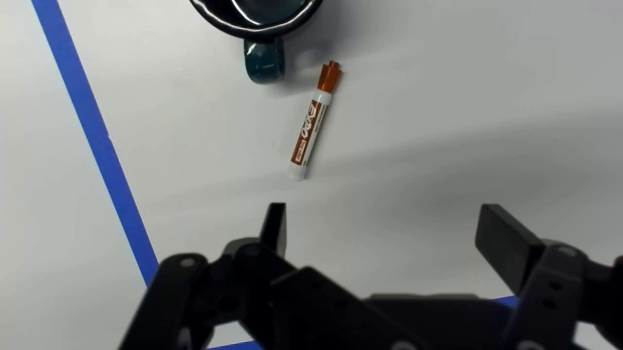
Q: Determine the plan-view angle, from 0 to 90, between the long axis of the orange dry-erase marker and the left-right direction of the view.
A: 71 deg
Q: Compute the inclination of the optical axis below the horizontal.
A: 73 deg
